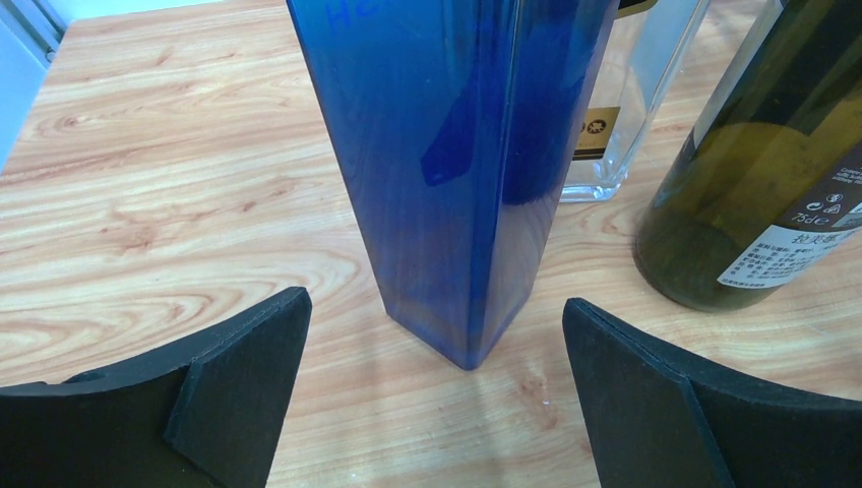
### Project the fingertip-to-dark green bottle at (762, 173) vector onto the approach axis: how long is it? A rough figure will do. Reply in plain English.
Ignoring sideways offset, the dark green bottle at (762, 173) is ahead of the fingertips along the gripper's pointing direction by 4 centimeters.

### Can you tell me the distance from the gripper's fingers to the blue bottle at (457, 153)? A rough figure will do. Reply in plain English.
Distance from the claw tips to the blue bottle at (457, 153) is estimated at 6 centimeters.

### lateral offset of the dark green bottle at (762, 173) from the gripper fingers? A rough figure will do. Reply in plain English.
Relative to the jaws, the side-to-side position of the dark green bottle at (762, 173) is 12 centimeters to the right.

